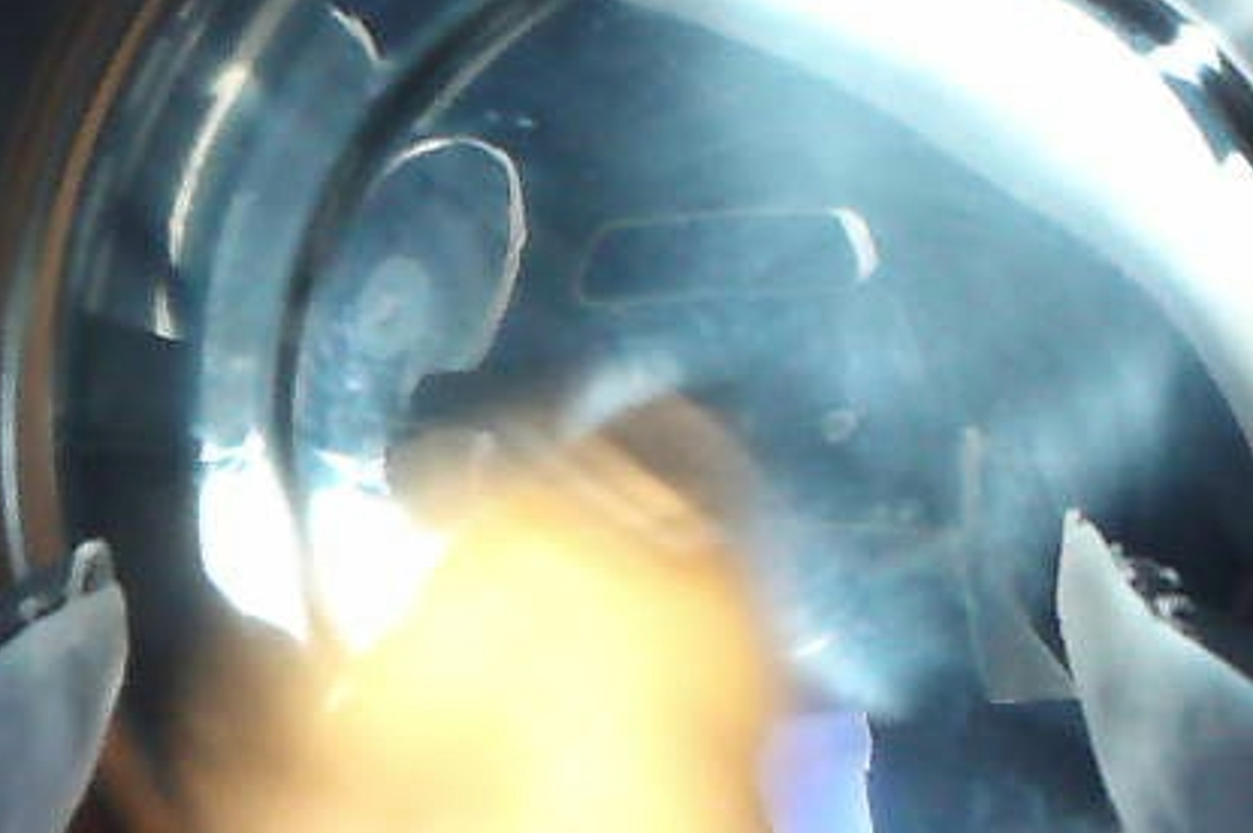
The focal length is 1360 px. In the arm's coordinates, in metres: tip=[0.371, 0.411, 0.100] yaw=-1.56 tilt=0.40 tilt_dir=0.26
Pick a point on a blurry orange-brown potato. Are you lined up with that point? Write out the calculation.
Blurry orange-brown potato: pixel (475, 765)
Going straight down, the gripper lands at: (636, 521)
Offset right in the image ≈ -0.017 m
Offset up in the image ≈ -0.027 m
Image right, in the arm's axes = (cos(yaw), sin(yaw)) = (cos(-1.56), sin(-1.56)) = (0.011, -1.000)
Image up, in the arm's axes = (-sin(yaw), cos(yaw)) = (1.000, 0.011)
Move = offset right × image right + offset up × image up = -0.017 × (0.011, -1.000) + (-0.027) × (1.000, 0.011) = (-0.027, 0.017) m
New position = tip + move = (0.371, 0.411) + (-0.027, 0.017) = (0.344, 0.428) m
Length of the move = √((-0.027)² + 0.017²) = 0.032 m
Lined up (within 0.02 m)? 0.032 ≥ 0.02, so no
